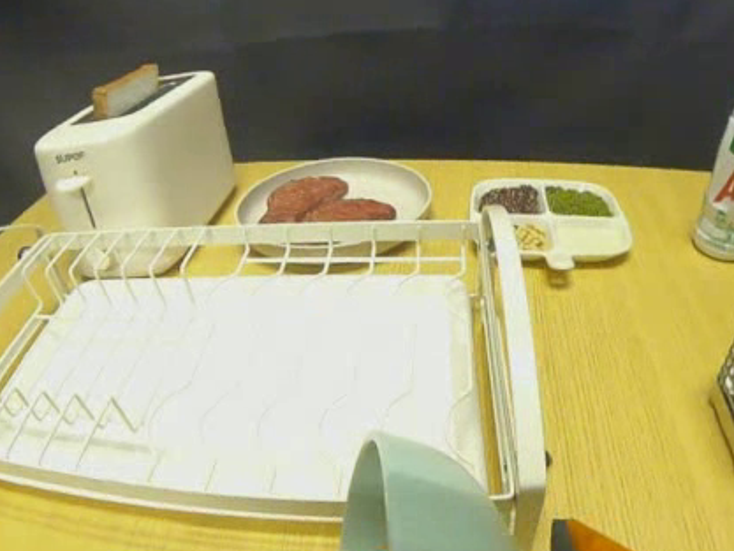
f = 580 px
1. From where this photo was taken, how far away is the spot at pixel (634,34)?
693 mm
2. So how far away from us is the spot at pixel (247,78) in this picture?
762 mm
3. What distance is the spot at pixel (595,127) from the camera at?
775 mm
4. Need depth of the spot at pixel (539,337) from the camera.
412 mm
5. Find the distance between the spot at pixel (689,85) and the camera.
722 mm
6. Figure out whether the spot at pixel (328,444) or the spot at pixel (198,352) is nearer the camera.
the spot at pixel (328,444)
